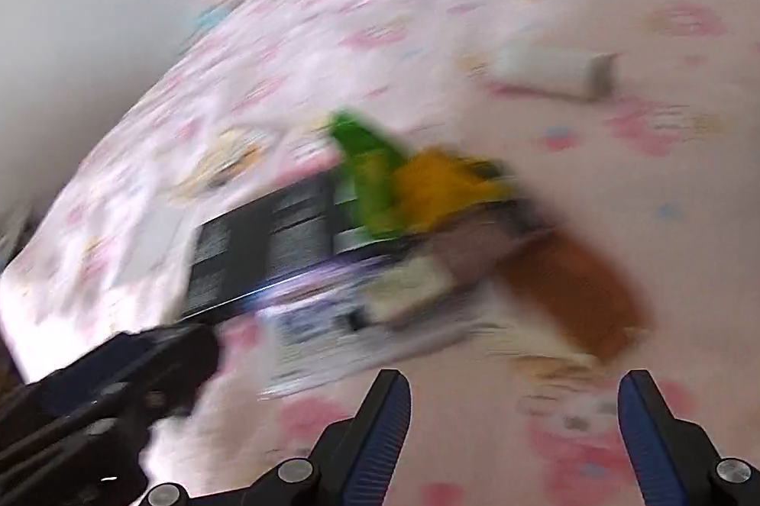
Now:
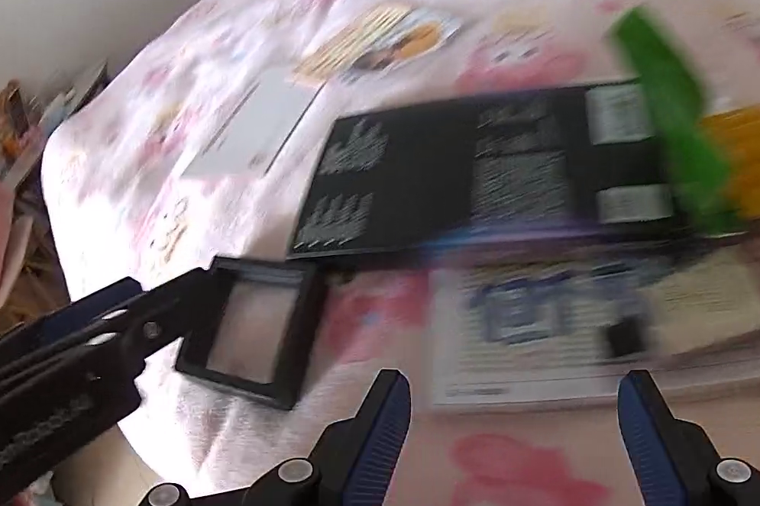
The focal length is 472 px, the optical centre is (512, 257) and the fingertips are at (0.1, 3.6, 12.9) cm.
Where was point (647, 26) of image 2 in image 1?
[351, 121]
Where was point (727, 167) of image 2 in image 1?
[400, 198]
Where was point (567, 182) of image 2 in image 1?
[325, 233]
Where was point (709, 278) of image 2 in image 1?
[402, 270]
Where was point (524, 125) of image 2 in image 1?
[304, 203]
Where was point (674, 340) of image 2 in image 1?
[381, 317]
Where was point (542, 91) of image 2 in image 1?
[319, 175]
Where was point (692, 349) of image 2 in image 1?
[394, 317]
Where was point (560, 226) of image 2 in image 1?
[318, 262]
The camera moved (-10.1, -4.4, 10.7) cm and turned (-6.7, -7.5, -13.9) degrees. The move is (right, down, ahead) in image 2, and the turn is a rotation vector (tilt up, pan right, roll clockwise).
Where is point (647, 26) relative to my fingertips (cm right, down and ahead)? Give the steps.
Match in image 1: (351, 121)
Lens distortion: too large to triangulate
Estimated depth ≈ 18.4 cm
Right of the camera ≈ 6.0 cm
Down from the camera ≈ -10.2 cm
Offset = (right, down, depth) − fingertips = (6.0, -10.2, 18.4) − (0.1, 3.6, 12.9) = (5.9, -13.8, 5.5) cm
Is that point where the fingertips would close? no
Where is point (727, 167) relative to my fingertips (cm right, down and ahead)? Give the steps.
Match in image 1: (400, 198)
Lens distortion: too large to triangulate
Estimated depth ≈ 17.3 cm
Right of the camera ≈ 8.7 cm
Down from the camera ≈ -3.6 cm
Offset = (right, down, depth) − fingertips = (8.7, -3.6, 17.3) − (0.1, 3.6, 12.9) = (8.6, -7.2, 4.4) cm
Is that point where the fingertips would close? no
